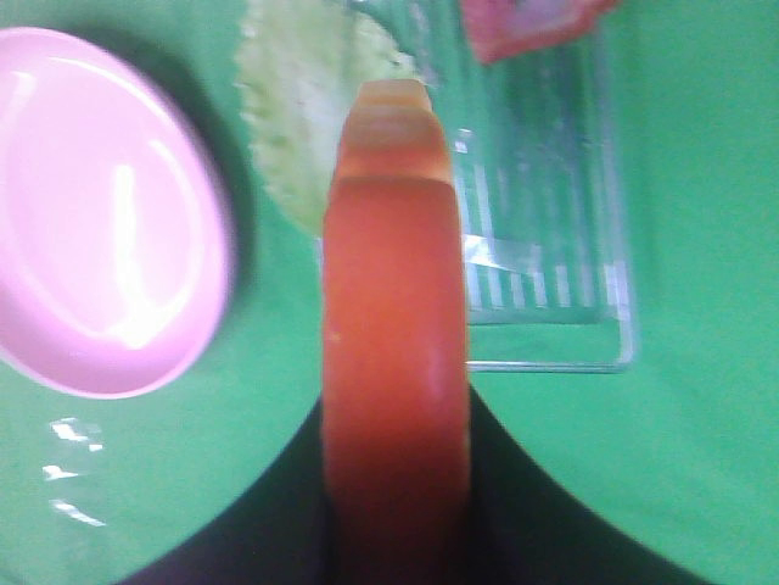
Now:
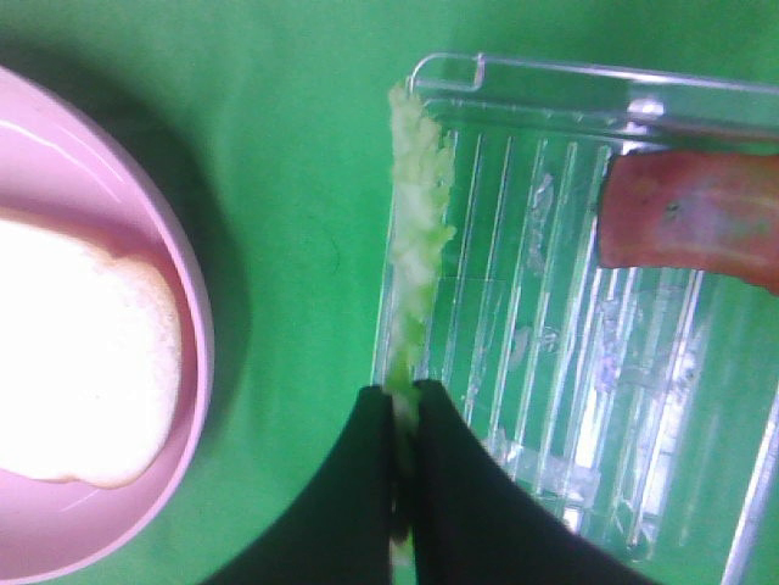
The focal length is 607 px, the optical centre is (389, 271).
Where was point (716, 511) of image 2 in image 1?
[670, 253]
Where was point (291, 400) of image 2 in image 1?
[301, 235]
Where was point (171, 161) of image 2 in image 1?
[183, 76]
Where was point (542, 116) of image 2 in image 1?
out of view
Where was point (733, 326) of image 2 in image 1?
[627, 75]
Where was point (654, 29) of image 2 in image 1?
out of view
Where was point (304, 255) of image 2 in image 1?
hidden
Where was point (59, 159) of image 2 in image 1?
[118, 94]
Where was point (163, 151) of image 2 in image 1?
[178, 71]
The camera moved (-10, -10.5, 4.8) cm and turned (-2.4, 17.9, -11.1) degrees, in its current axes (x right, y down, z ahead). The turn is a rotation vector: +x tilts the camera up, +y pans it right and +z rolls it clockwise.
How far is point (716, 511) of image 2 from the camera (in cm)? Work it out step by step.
Match in image 1: (670, 253)
Lens distortion: small
With the camera's turn undone = (670, 253) rotated by (2.4, -17.9, 11.1) degrees = (465, 263)
Shift in x = 465 − 716 = -251 px
Pixels from centre = 465 − 389 = 76 px
Depth = (focal length × move right − pixels from centre × move ahead) ÷ shift = (607 × (-10) − 76 × 4.8) ÷ (-251) = (-6070 − 364.8) ÷ (-251) = -6434.8 ÷ (-251) = 25.6 cm
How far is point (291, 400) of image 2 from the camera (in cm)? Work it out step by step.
Match in image 1: (301, 235)
Lens distortion: small
With the camera's turn undone = (301, 235) rotated by (2.4, -17.9, 11.1) degrees = (104, 167)
Shift in y = 167 − 400 = -233 px
Pixels from centre = 167 − 271 = -104 px
Depth = (focal length × move down − pixels from centre × move ahead) ÷ shift = (607 × (-10.5) − (-104) × 4.8) ÷ (-233) = (-6373.5 − (-499.2)) ÷ (-233) = -5874.3 ÷ (-233) = 25.2 cm
